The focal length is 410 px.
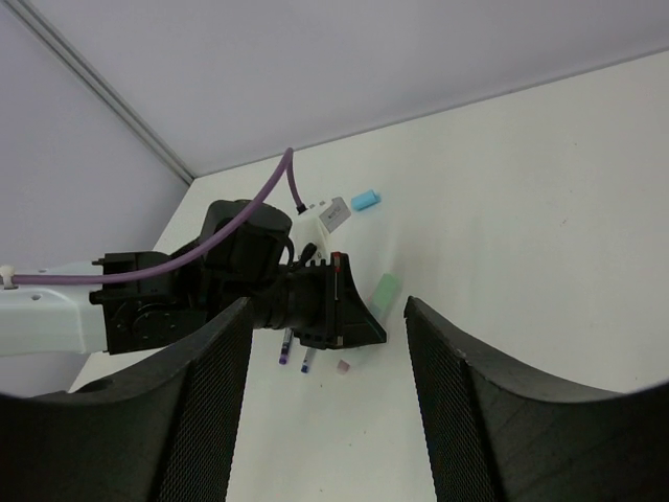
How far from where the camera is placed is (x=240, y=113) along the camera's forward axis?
2.835ft

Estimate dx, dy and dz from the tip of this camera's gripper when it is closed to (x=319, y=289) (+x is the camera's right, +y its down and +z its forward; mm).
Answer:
(-11, 16, 261)

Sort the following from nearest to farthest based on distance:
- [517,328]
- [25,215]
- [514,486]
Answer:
[514,486] → [517,328] → [25,215]

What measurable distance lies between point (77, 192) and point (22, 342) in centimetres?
66.4

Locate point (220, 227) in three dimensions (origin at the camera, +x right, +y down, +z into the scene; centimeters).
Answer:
(-8.9, -2.0, 32.4)

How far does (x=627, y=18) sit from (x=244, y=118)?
67.5 cm

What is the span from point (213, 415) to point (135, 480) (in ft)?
0.12

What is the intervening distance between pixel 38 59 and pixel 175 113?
26.4cm

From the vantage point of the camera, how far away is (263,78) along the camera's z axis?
30.72 inches

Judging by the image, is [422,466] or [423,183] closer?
[422,466]

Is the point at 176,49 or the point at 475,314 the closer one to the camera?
the point at 475,314

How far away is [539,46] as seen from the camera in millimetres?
614

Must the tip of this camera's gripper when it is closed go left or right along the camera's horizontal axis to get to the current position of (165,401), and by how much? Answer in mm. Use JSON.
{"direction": "left", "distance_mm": 28}

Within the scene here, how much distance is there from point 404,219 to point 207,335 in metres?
0.51

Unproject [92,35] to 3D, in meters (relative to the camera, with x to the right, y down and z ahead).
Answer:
(-0.470, -0.425, 0.791)

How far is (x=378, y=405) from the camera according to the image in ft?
1.46

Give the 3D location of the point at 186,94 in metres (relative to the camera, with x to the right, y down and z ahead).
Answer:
(-0.308, -0.333, 0.858)

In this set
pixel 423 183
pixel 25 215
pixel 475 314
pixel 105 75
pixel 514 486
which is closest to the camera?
pixel 514 486

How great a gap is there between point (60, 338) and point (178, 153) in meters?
0.81

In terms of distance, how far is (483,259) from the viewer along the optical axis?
491 millimetres

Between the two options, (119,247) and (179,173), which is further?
(179,173)

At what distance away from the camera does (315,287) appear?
40.7cm

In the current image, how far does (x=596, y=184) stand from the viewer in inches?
18.87

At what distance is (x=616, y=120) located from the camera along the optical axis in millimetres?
522

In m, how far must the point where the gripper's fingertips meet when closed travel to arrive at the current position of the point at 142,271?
0.21

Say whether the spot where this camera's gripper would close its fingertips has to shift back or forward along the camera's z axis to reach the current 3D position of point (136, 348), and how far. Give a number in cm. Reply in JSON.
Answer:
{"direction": "forward", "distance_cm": 16.9}

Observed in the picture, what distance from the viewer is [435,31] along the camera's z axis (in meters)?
0.63
